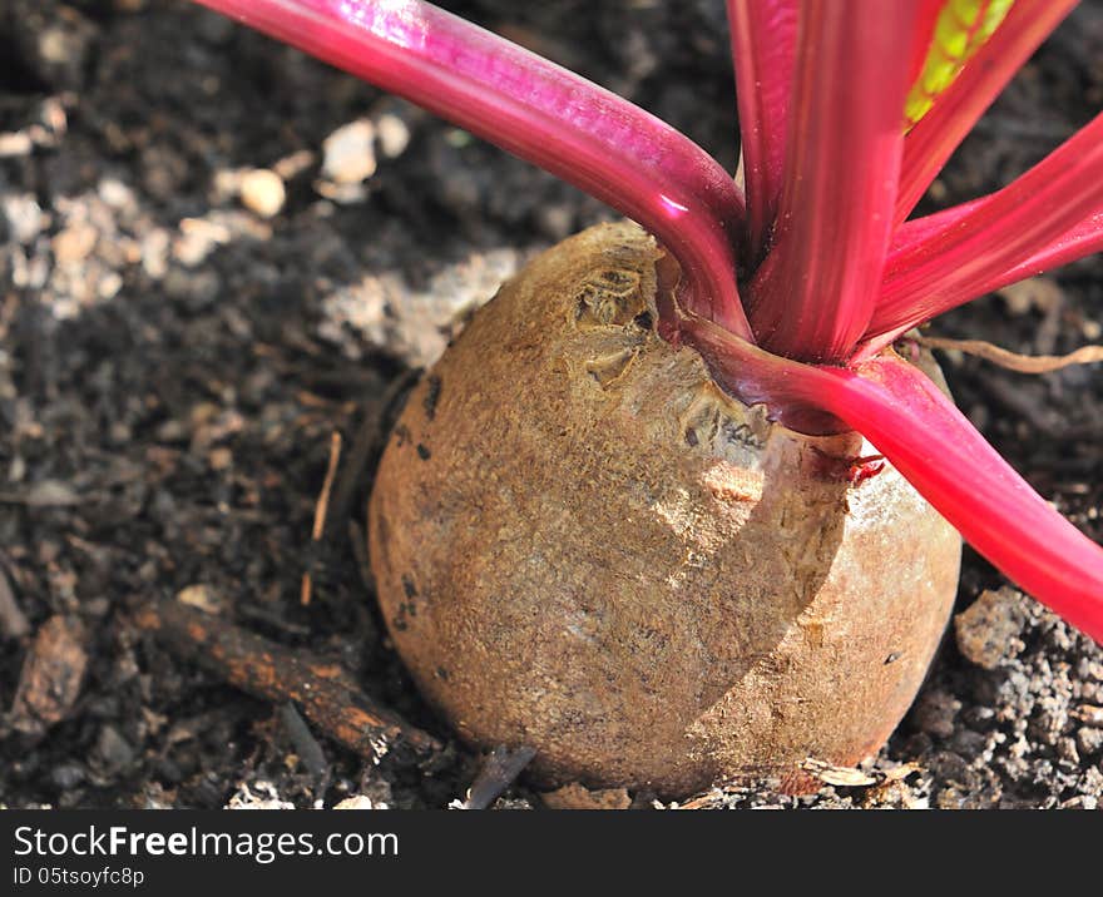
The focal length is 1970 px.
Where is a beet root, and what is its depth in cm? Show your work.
Position in the image: (646, 549)
Edge pixels: (410, 399), (901, 714)
Size in the image = sqrt((901 - 410)^2 + (714 - 399)^2) = 583 px
True size: about 7.1 cm
Distance from the camera = focal length * true size / size in the image = 1970 * 7.1 / 583 = 24.0 cm
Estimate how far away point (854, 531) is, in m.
0.233
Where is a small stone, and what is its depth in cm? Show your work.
Position in the image: (990, 628)
Edge pixels: (974, 663), (1010, 589)
Size in the image = sqrt((1010 - 974)^2 + (663 - 589)^2) = 82 px
True size: about 1.1 cm
Distance from the camera = focal length * true size / size in the image = 1970 * 1.1 / 82 = 26.4 cm
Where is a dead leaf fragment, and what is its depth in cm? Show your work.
Position in the image: (50, 677)
Edge pixels: (28, 734), (72, 617)
Size in the image = sqrt((72 - 28)^2 + (734 - 617)^2) = 125 px
True size: about 1.7 cm
Distance from the camera = focal length * true size / size in the image = 1970 * 1.7 / 125 = 26.8 cm
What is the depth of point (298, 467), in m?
0.294
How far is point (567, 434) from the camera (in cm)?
23.5
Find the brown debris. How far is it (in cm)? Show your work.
Position in the image: (285, 680)
Edge pixels: (144, 608), (435, 753)
Size in the image = sqrt((435 - 144)^2 + (753 - 608)^2) = 325 px
True size: about 4.4 cm
Distance from the camera = focal length * true size / size in the image = 1970 * 4.4 / 325 = 26.7 cm
